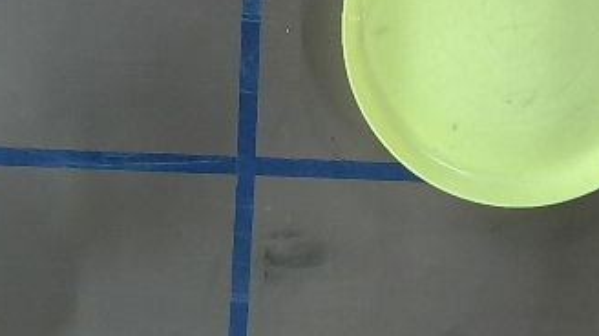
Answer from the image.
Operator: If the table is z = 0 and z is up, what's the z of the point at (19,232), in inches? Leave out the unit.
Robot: 0.0
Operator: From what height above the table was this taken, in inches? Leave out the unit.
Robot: 17.7
